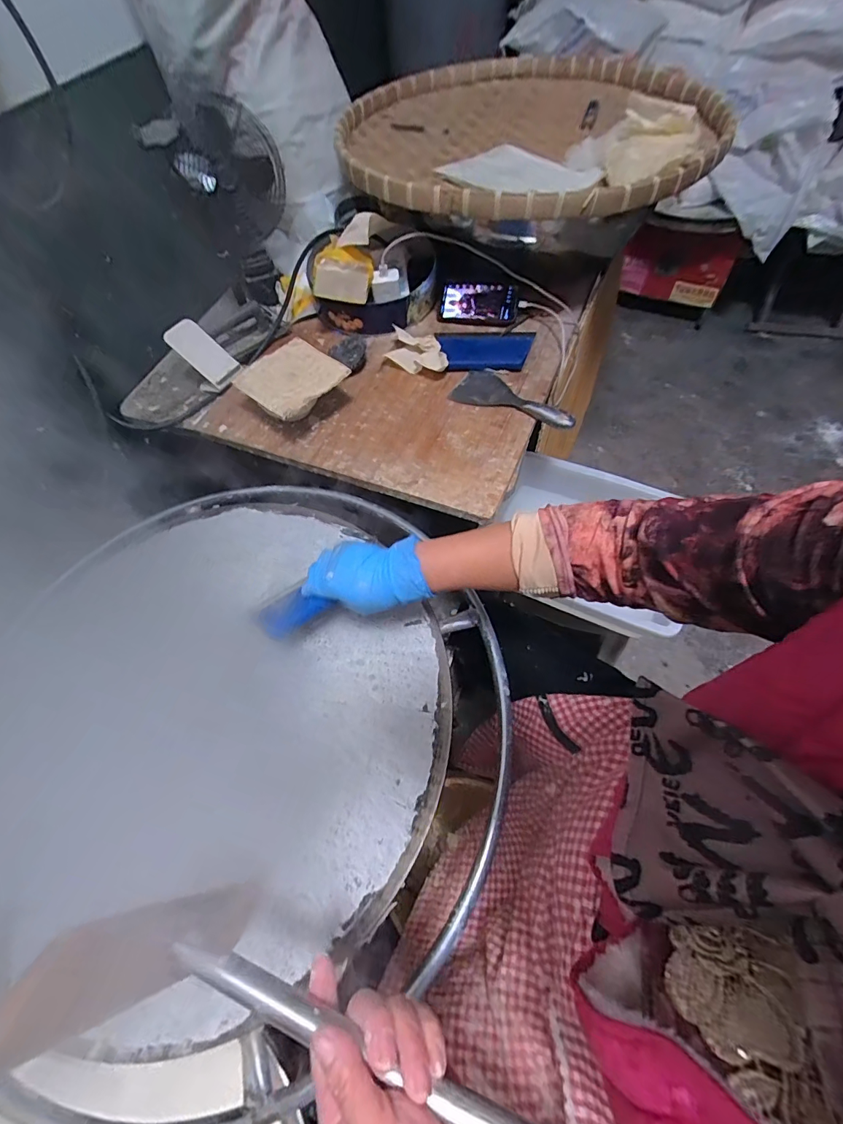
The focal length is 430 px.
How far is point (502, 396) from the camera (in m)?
0.75
